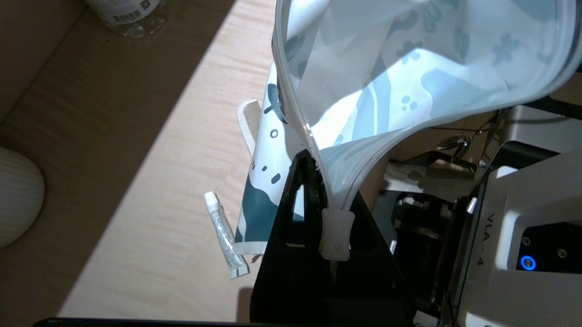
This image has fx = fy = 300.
Say the depth of the small white tube near (225, 240). Report lengths in mm. Format: JSON
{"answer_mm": 240}

depth from camera for the spot at pixel (42, 122)
Report lengths in mm. Format: JSON
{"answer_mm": 282}

Tell me the distance from the camera to the spot at pixel (500, 314). Report lengths in mm. Format: JSON
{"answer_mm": 261}

Which has more distance from the camera: the spot at pixel (471, 146) or the spot at pixel (150, 164)? Format: JSON
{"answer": "spot at pixel (471, 146)"}

I'd like the distance from the camera to the spot at pixel (144, 314). Report lengths in mm. Format: JSON
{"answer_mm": 233}

How far do you reckon the spot at pixel (42, 122) is from the small white tube near (225, 240) in mm? Format: JSON
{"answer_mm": 217}

Compute the depth of the spot at pixel (50, 252) in camera coordinates. Report lengths in mm. Format: JSON
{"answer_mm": 248}

